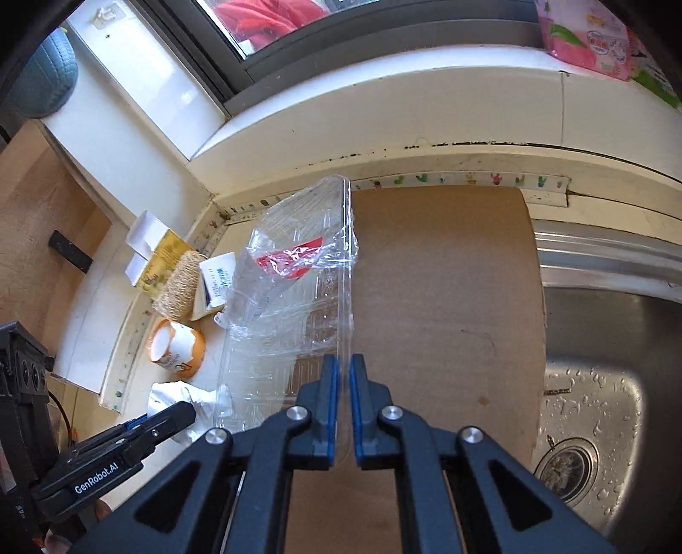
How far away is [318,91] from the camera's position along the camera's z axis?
0.614 ft

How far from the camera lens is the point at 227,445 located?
0.060m

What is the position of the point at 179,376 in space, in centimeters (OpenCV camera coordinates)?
(-17.8, 9.1, 23.5)

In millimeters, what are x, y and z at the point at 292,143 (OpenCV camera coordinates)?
(-51, -153, 234)

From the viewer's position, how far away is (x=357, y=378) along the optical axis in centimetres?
9.7

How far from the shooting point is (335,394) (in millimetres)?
90

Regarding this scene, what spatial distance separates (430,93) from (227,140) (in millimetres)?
223

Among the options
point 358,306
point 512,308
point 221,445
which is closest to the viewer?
point 221,445

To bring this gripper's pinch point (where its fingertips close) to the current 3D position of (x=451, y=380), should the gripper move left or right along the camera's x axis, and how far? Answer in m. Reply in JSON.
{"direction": "right", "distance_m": 0.061}

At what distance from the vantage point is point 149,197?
0.854 ft

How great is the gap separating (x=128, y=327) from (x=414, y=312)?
0.409 metres

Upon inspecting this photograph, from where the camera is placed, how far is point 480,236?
0.168m

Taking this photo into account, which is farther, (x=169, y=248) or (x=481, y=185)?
(x=169, y=248)

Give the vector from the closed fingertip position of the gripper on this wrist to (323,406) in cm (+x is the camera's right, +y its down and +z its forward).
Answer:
(-0.7, 0.2, -4.7)

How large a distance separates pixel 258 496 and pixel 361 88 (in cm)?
24.6

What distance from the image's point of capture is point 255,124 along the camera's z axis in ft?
0.720

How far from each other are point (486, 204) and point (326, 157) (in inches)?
6.34

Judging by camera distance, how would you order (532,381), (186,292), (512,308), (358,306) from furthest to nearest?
(186,292), (358,306), (512,308), (532,381)

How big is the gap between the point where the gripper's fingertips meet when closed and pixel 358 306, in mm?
62

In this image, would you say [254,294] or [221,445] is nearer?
[221,445]

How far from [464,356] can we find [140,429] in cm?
19.5

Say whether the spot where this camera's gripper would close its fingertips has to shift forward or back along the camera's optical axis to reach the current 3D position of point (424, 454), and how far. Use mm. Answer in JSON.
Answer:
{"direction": "back", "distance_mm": 72}

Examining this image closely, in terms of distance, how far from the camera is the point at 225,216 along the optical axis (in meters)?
0.360

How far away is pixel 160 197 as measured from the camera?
0.899 feet

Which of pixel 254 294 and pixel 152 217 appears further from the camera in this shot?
pixel 152 217

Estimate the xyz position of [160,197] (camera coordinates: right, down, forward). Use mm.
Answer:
(-246, -130, 274)

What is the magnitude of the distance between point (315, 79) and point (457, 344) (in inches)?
12.21
